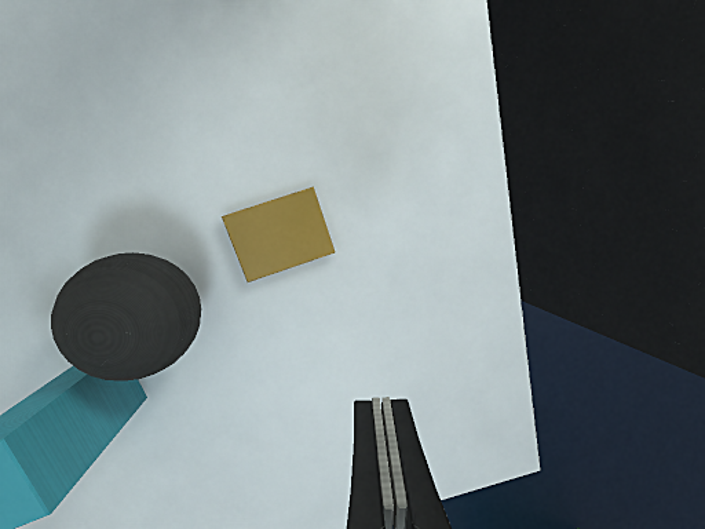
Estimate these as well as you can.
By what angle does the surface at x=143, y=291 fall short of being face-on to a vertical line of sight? 48 degrees
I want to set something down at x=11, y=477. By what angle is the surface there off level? 0 degrees
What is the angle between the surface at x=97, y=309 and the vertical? 67 degrees
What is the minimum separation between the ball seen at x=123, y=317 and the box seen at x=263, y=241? 2.9cm
